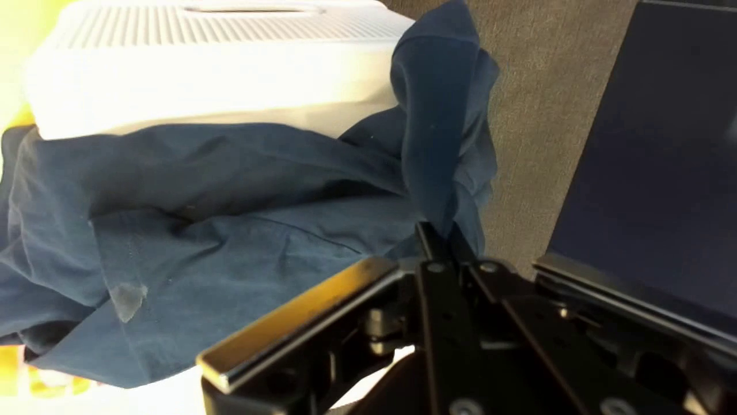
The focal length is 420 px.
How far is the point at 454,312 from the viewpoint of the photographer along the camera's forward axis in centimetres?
10.2

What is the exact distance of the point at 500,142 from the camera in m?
1.591

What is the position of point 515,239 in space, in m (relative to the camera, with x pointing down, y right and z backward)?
(0.139, 0.659, -1.890)

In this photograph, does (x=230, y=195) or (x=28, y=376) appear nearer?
(x=230, y=195)

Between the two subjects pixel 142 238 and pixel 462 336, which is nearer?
pixel 462 336

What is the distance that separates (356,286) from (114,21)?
0.894 feet

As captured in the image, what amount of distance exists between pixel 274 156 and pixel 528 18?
1395 millimetres

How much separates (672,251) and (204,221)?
5.733ft

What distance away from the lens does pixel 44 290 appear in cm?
31.0

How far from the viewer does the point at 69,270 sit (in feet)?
0.893

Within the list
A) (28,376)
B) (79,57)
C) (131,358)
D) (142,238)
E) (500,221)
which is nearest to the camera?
(79,57)

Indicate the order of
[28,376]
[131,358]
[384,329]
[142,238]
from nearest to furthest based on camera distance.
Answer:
[384,329] < [142,238] < [131,358] < [28,376]

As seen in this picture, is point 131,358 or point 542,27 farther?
point 542,27

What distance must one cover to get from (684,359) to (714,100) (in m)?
1.682

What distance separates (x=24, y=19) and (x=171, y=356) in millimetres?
280

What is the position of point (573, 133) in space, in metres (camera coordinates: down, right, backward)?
(-0.304, 0.833, -1.714)

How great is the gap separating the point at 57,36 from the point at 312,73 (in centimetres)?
14.4

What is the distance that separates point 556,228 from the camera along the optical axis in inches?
77.02

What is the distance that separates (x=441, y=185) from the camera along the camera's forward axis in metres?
0.163

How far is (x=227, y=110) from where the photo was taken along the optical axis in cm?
25.6

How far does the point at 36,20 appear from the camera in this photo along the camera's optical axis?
328 millimetres

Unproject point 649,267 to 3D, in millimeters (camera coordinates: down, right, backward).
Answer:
(223, 1066, -1605)

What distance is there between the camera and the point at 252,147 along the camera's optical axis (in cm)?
25.9
